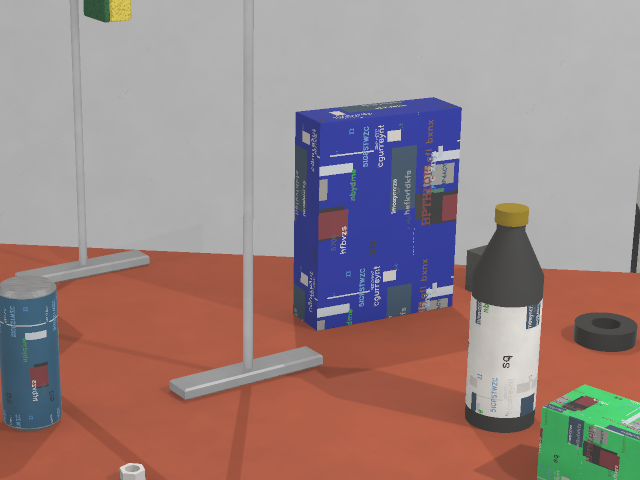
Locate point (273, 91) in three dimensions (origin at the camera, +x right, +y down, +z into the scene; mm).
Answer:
(-61, -196, 1921)

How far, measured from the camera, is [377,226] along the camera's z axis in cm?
156.0

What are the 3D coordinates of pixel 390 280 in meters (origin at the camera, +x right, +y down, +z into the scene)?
(0.077, 0.044, 1.588)

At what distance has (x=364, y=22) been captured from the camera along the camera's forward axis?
1882 millimetres

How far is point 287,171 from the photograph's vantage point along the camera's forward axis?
76.92 inches

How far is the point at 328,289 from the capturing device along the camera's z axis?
1.55 m

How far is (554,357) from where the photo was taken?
150.4 centimetres

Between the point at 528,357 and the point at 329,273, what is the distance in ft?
0.99

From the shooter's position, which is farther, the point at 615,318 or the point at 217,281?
the point at 217,281

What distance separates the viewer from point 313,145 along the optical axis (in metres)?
1.51

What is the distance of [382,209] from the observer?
5.107 feet

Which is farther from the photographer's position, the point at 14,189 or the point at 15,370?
the point at 14,189

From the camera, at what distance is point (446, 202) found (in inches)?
62.76

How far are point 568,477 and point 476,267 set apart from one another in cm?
20.9

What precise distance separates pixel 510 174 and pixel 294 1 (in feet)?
1.19

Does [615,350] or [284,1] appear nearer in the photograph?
[615,350]

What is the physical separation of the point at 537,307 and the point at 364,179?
299 mm
